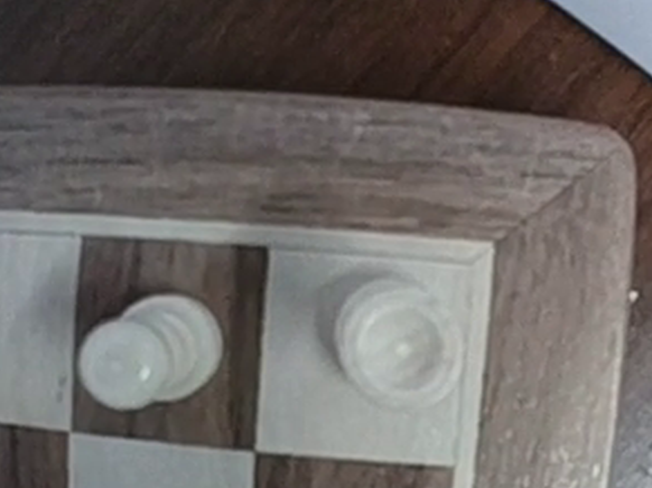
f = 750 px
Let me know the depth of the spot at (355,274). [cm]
Roughly 11.0 cm.
